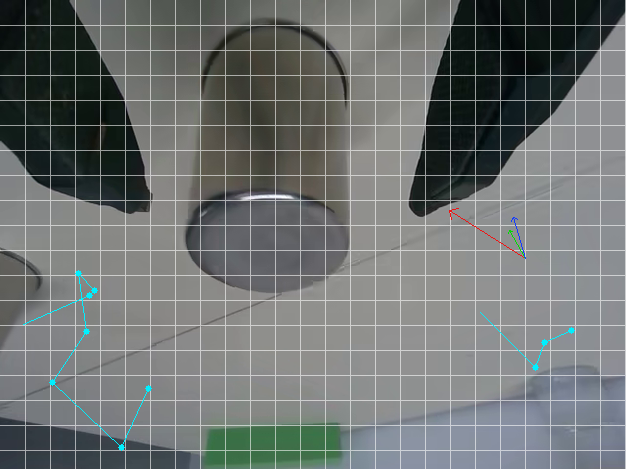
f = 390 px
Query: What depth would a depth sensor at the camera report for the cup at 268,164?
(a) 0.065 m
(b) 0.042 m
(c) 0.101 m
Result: (c) 0.101 m
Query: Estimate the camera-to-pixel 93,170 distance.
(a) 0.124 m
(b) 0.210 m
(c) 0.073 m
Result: (c) 0.073 m
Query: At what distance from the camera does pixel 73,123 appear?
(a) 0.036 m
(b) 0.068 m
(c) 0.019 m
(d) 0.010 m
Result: (b) 0.068 m
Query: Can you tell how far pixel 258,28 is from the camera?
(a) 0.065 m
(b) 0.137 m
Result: (b) 0.137 m
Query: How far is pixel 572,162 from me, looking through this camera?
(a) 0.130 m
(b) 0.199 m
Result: (b) 0.199 m
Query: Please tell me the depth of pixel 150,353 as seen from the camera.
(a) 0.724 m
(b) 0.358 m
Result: (b) 0.358 m
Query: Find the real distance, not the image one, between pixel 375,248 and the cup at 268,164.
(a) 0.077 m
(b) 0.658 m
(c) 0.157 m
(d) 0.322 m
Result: (c) 0.157 m
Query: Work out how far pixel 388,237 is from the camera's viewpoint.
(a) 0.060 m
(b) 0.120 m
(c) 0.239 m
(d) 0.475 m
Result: (c) 0.239 m
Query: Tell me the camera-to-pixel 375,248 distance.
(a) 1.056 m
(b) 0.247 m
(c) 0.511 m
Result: (b) 0.247 m
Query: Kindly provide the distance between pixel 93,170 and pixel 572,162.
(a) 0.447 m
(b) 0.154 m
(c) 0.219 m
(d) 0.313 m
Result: (c) 0.219 m
